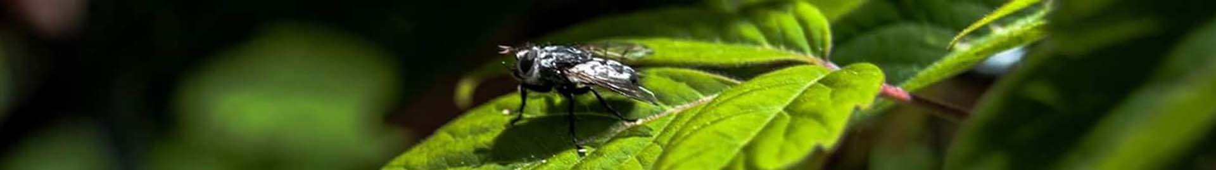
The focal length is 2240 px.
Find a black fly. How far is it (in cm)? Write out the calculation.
Position in the image: (573, 77)
Edges: (500, 52), (653, 94)
Span in pixels = √((653 − 500)² + (94 − 52)²) = 159 px
Actual span ≈ 1.2 cm
Distance = focal length × actual span / span in pixels = 2240 × 1.2 / 159 = 16.9 cm
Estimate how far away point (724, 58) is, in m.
0.16
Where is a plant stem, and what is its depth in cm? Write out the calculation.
Position in the image: (917, 99)
Edges: (821, 62), (966, 118)
Span in pixels = √((966 − 821)² + (118 − 62)²) = 155 px
Actual span ≈ 1.1 cm
Distance = focal length × actual span / span in pixels = 2240 × 1.1 / 155 = 15.9 cm
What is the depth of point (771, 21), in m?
0.17
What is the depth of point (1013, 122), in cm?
11.4
